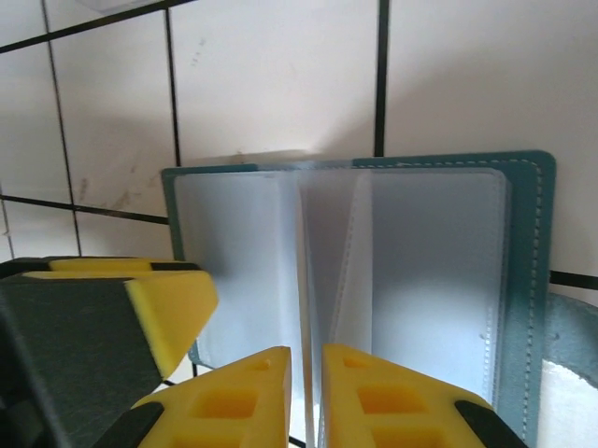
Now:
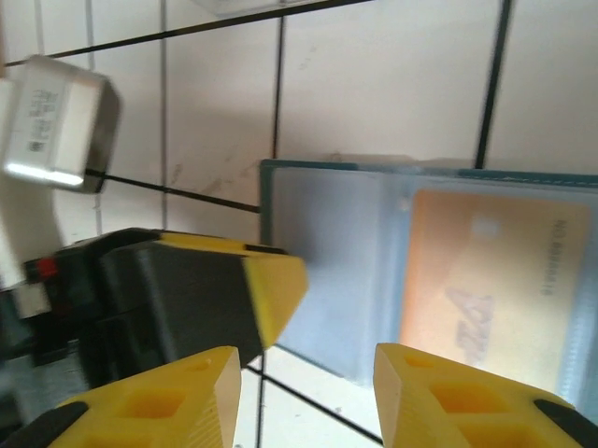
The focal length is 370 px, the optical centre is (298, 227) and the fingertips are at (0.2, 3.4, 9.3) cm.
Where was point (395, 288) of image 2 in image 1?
[305, 293]
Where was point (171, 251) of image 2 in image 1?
[34, 284]
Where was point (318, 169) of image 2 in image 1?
[217, 173]
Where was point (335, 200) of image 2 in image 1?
[237, 205]
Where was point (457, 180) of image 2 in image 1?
[353, 171]
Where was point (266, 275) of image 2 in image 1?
[159, 297]
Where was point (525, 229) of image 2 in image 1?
[424, 217]
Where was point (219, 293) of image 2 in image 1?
[98, 326]
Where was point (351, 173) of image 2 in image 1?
[250, 174]
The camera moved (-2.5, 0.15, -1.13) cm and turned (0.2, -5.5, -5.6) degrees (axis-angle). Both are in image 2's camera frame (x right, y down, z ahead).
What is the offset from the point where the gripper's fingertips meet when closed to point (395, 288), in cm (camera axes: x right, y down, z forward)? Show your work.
Same point in image 1: (305, 293)
Lens distortion: small
With the camera's turn undone = (305, 293) rotated by (-0.2, 5.5, 5.6) degrees = (334, 297)
Shift in x = 334 - 395 = -61 px
Pixels from centre = 334 - 298 = 36 px
Depth = (focal length * move right - pixels from centre * move ahead) / shift = (370 * (-2.5) - 36 * (-1.13)) / (-61) = (-925 - (-40.68)) / (-61) = -884.32 / (-61) = 14.5 cm
Right of the camera = (x - centre x) * depth / focal length = (395 - 298) * 14.5 / 370 = 3.8 cm
Down from the camera = (y - centre y) * depth / focal length = (288 - 227) * 14.5 / 370 = 2.4 cm
From the fingertips = (right, down, depth) - fingertips = (3.8, 2.4, 14.5) - (0.2, 3.4, 9.3) = (3.6, -1.0, 5.2) cm
Would closing now pinch that exact spot? no
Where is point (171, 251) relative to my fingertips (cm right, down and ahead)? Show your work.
Same point in image 1: (34, 284)
Lens distortion: small
With the camera's turn undone = (34, 284) rotated by (-0.2, 5.5, 5.6) degrees = (80, 259)
Shift in x = 80 - 171 = -91 px
Pixels from centre = 80 - 298 = -218 px
Depth = (focal length * move right - pixels from centre * move ahead) / shift = (370 * (-2.5) - (-218) * (-1.13)) / (-91) = (-925 - 246.34) / (-91) = -1171.34 / (-91) = 12.9 cm
Right of the camera = (x - centre x) * depth / focal length = (171 - 298) * 12.9 / 370 = -4.4 cm
Down from the camera = (y - centre y) * depth / focal length = (251 - 227) * 12.9 / 370 = 0.8 cm
From the fingertips = (right, down, depth) - fingertips = (-4.4, 0.8, 12.9) - (0.2, 3.4, 9.3) = (-4.6, -2.6, 3.6) cm
Would closing now pinch that exact spot? no
